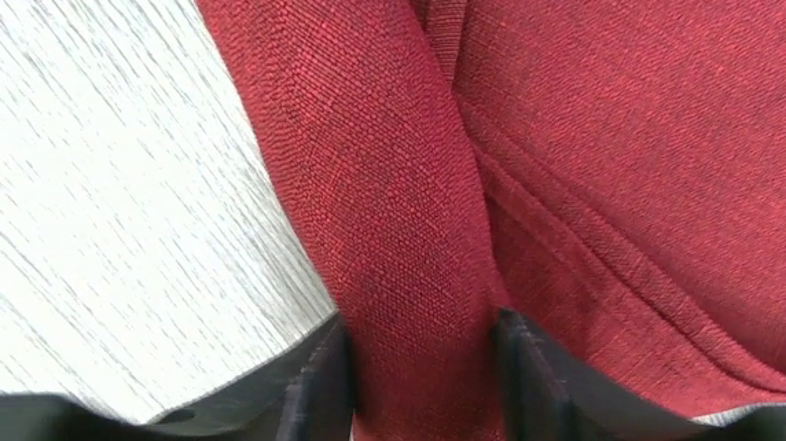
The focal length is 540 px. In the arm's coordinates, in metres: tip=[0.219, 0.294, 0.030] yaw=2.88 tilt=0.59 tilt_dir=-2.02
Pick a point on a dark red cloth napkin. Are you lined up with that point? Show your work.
Dark red cloth napkin: pixel (602, 132)
Spot straight below the gripper: (431, 323)
Offset right in the image ≈ 0.048 m
Offset up in the image ≈ 0.052 m
Image right, in the arm's axes = (cos(yaw), sin(yaw)) = (cos(2.88), sin(2.88)) = (-0.966, 0.259)
Image up, in the arm's axes = (-sin(yaw), cos(yaw)) = (-0.259, -0.966)
Move = offset right × image right + offset up × image up = 0.048 × (-0.966, 0.259) + 0.052 × (-0.259, -0.966) = (-0.060, -0.038) m
Target = tip + move = (0.219, 0.294) + (-0.060, -0.038) = (0.159, 0.256) m
Length of the move = √((-0.060)² + (-0.038)²) = 0.071 m
Lined up (within 0.02 m)? 0.071 ≥ 0.02, so no
